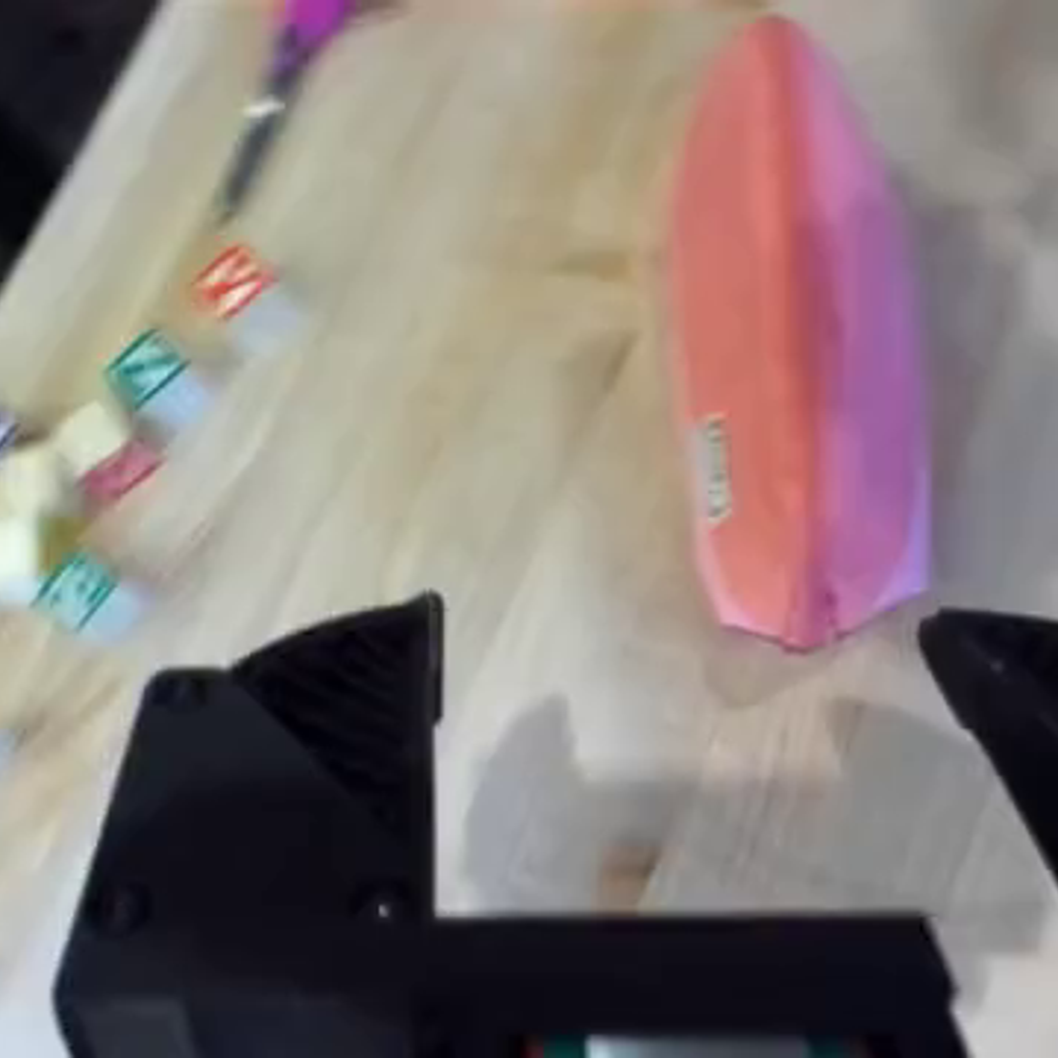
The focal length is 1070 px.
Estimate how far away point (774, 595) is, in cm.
35.4
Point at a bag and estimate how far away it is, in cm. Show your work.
Position in the image: (794, 339)
Opposite edges: (677, 343), (914, 321)
Size in pixels = sqrt((914 - 677)**2 + (343 - 321)**2) = 238 px
True size ~ 7.9 cm
Distance from the camera = focal length * true size / size in pixels = 1070 * 7.9 / 238 = 35.5 cm
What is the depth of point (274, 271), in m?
0.510
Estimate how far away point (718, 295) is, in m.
0.360
